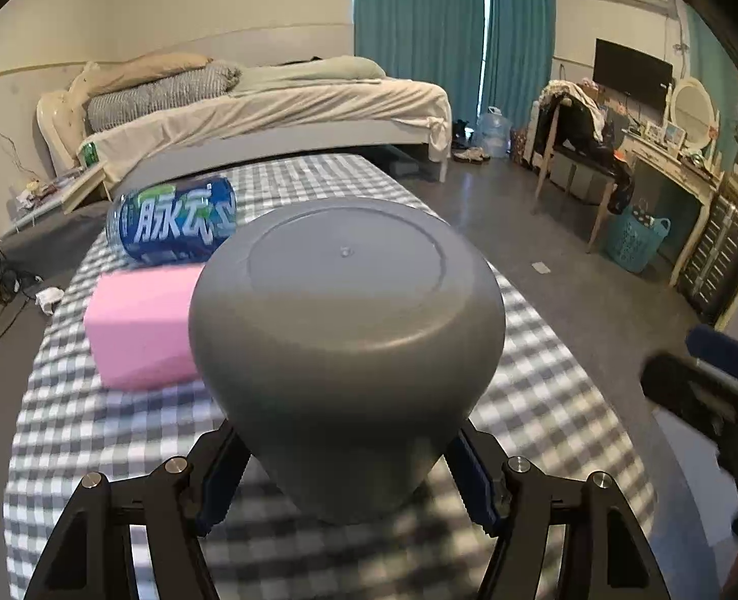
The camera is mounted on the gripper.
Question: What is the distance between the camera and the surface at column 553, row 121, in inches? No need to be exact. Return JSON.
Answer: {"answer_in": 48}

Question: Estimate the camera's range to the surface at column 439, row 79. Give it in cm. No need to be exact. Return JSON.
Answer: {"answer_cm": 278}

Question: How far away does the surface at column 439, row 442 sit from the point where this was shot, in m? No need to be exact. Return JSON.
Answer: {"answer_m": 0.06}

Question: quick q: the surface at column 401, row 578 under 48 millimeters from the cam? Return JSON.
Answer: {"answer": false}

